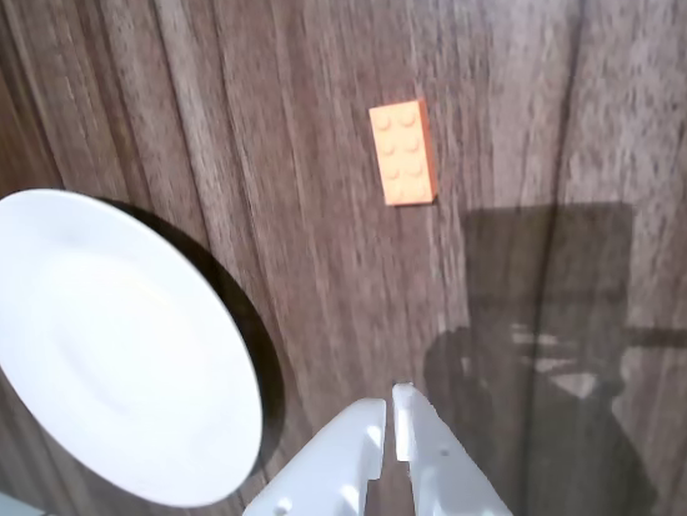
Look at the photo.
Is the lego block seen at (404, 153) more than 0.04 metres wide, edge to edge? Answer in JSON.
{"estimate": false}
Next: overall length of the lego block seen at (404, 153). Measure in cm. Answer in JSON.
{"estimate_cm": 3}
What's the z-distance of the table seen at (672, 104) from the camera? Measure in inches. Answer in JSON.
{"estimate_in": 5}
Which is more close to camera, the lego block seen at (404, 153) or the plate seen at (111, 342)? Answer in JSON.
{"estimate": "lego block"}
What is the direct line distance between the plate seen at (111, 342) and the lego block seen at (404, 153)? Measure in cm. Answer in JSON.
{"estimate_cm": 21}
